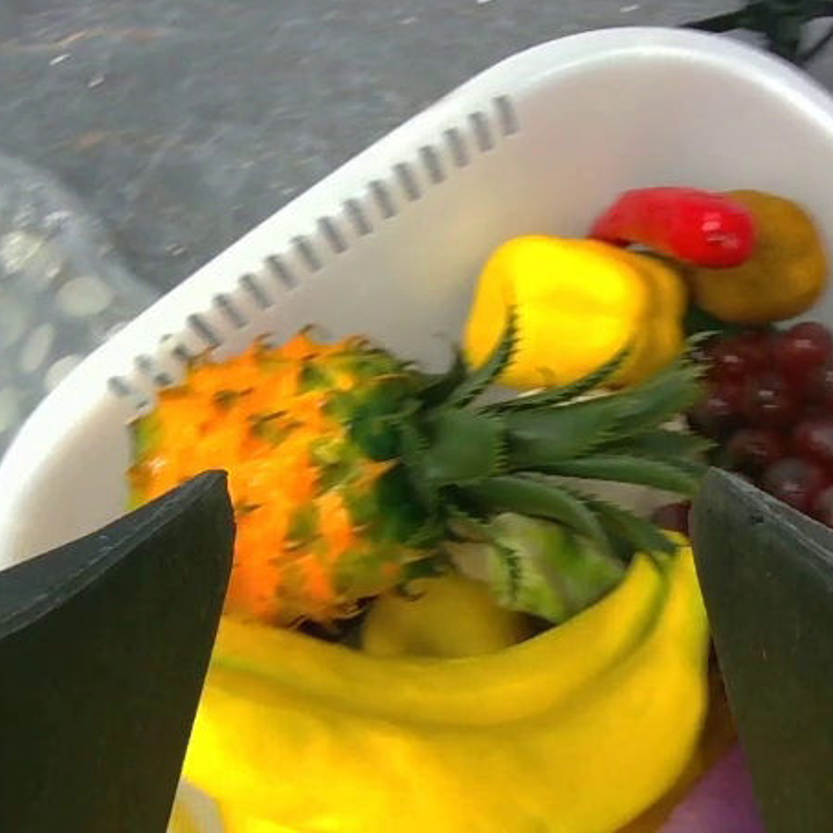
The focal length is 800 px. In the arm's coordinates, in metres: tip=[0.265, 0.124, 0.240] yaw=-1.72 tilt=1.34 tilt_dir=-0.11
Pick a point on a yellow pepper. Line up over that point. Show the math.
Yellow pepper: pixel (595, 296)
Spot straight below the gripper: (518, 592)
Gap right in the picture ≈ 0.030 m
Gap up in the picture ≈ 0.121 m
Picture right, in the arm's axes = (cos(yaw), sin(yaw)) = (cos(-1.72), sin(-1.72)) = (-0.149, -0.989)
Picture up, in the arm's axes = (-sin(yaw), cos(yaw)) = (0.989, -0.149)
Move = gap right · picture right + gap up · picture up = 0.030 · (-0.149, -0.989) + 0.121 · (0.989, -0.149) = (0.115, -0.048) m
Target = tip + move = (0.265, 0.124) + (0.115, -0.048) = (0.380, 0.076) m
Distance to move = √(0.115² + (-0.048)²) = 0.125 m
Lined up to begin with (within 0.02 m)? 0.125 ≥ 0.02, so no
